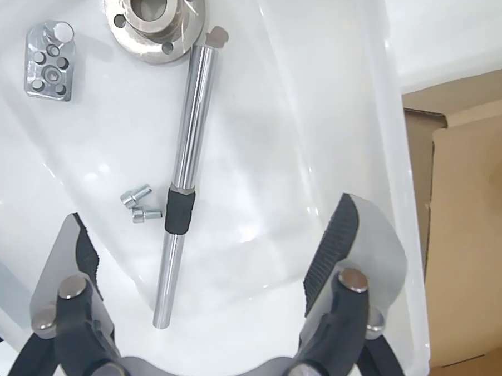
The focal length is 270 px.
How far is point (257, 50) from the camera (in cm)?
16.4
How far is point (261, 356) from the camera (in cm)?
28.1
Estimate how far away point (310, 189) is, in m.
0.202
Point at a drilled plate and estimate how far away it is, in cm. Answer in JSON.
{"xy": [49, 63], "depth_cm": 16.1}
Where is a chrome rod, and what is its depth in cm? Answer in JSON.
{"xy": [187, 134], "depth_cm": 18.1}
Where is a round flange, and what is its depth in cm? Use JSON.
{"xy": [156, 16], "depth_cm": 14.9}
